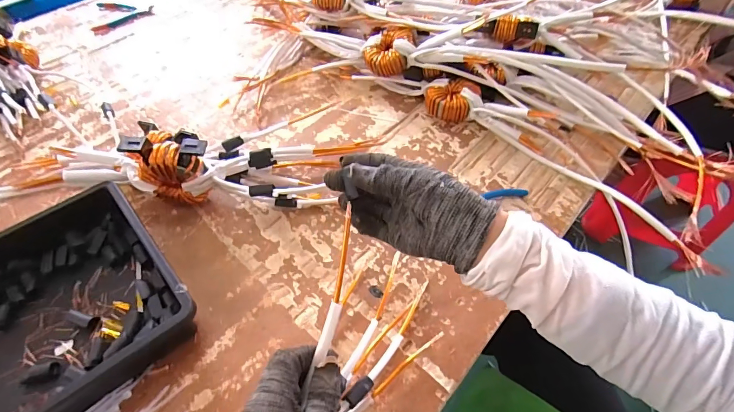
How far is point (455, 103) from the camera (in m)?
0.616
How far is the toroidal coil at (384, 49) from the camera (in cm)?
66.1
